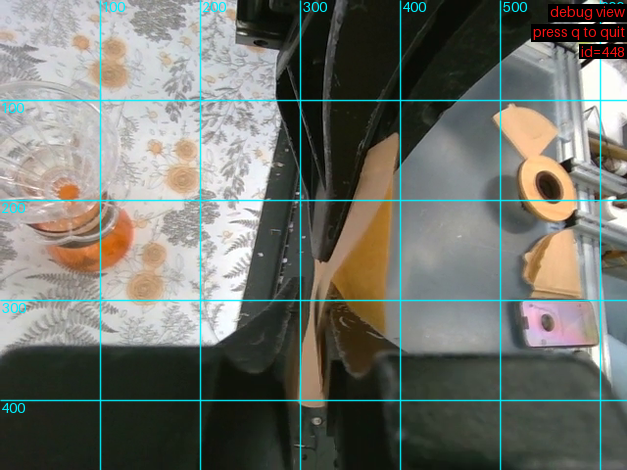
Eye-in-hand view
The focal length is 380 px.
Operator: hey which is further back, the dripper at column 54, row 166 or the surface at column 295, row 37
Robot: the dripper at column 54, row 166
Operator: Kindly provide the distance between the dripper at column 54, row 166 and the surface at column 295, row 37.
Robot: around 28.6 centimetres
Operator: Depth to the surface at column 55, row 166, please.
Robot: around 31.6 centimetres
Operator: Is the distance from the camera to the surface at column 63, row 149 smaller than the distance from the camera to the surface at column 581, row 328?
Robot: yes
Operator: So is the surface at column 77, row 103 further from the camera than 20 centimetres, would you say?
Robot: yes
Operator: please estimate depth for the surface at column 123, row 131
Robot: around 48.6 centimetres
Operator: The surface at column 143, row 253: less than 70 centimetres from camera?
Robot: yes
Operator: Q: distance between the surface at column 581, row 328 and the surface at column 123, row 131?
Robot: around 75.7 centimetres
